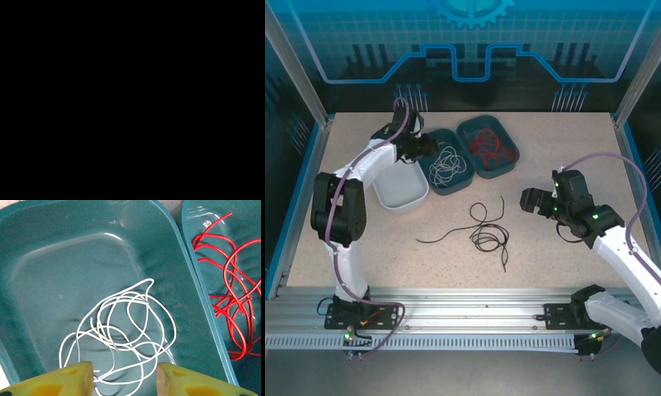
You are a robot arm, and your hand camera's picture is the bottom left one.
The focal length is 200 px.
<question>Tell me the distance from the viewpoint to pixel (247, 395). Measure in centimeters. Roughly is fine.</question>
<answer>6cm.</answer>
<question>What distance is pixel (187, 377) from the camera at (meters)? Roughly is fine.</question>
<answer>0.07m.</answer>
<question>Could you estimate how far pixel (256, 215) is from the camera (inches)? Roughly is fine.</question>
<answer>11in.</answer>
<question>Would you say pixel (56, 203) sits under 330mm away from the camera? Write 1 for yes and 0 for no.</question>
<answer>1</answer>
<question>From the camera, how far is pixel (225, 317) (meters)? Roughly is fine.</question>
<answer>0.29m.</answer>
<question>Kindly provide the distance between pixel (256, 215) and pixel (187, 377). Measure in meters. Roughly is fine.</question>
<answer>0.28m.</answer>
